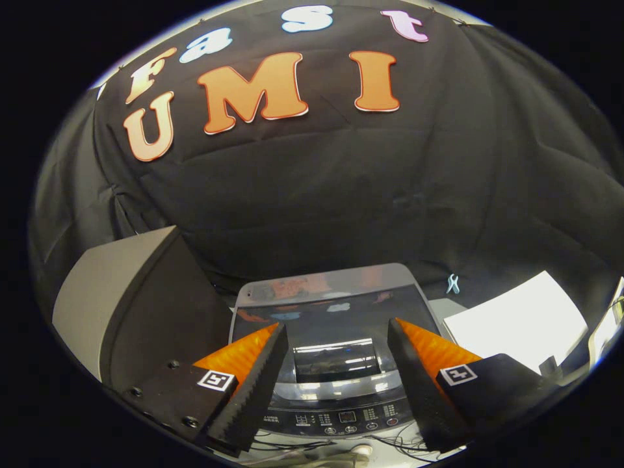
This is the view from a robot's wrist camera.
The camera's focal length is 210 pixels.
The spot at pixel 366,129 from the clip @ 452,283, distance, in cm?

roughly 108.5 centimeters

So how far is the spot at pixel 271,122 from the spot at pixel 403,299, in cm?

roughly 73.1 centimeters

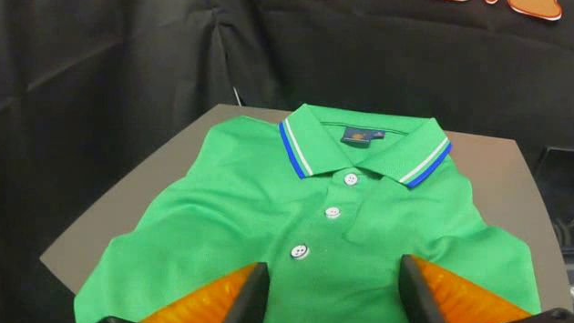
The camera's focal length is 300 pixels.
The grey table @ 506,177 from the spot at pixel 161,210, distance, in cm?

roughly 31.6 centimeters

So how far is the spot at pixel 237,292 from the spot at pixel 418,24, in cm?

roughly 80.9 centimeters

